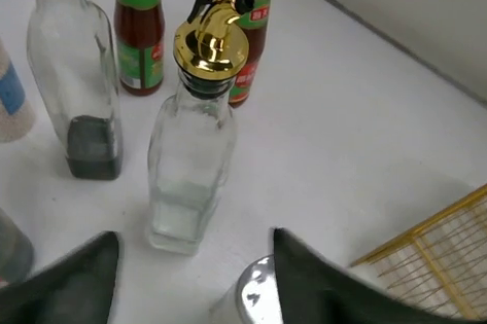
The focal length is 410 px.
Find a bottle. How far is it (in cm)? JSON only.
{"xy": [69, 31], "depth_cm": 26.1}
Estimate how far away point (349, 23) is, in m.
0.592
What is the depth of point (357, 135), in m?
0.507
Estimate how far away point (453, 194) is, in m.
0.489
